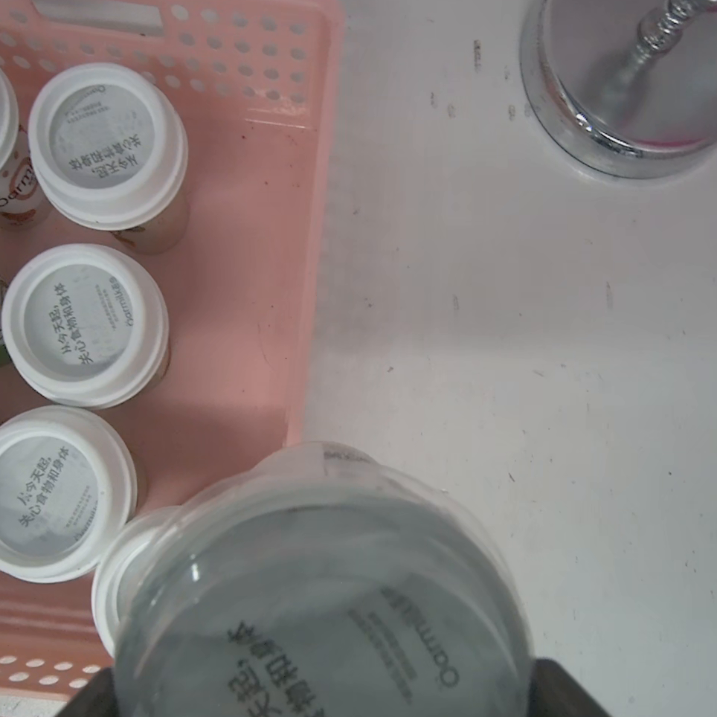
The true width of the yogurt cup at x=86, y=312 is 7.4 centimetres.
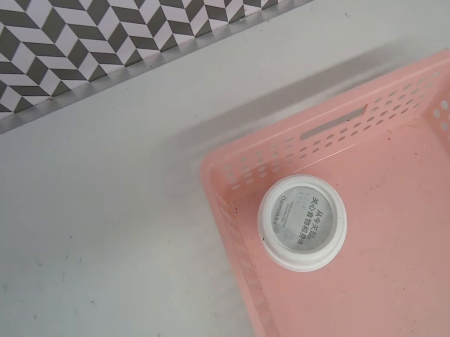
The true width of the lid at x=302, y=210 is 6.9 centimetres.
